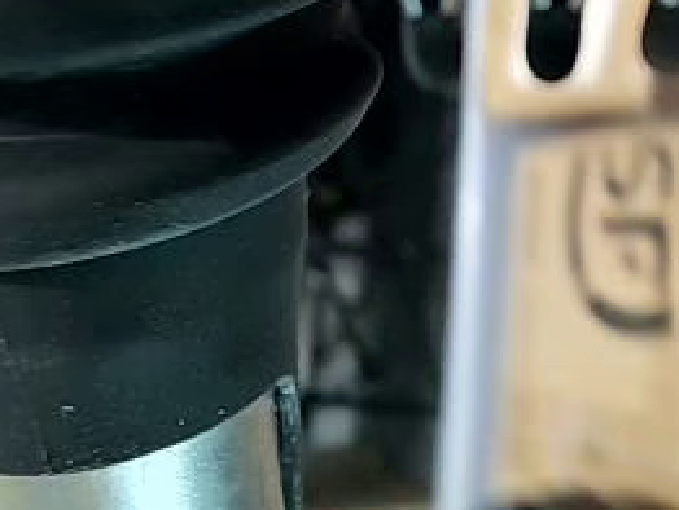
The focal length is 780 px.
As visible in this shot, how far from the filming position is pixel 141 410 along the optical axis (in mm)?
83

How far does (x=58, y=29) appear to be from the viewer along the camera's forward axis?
0.050m

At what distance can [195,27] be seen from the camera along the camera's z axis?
2.12 inches

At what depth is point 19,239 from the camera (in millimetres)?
61

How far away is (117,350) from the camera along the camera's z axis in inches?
3.06

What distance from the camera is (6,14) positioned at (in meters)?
0.049

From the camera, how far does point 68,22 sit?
5.0cm

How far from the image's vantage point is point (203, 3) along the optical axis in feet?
0.174

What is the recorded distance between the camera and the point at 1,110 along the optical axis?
5.9 centimetres
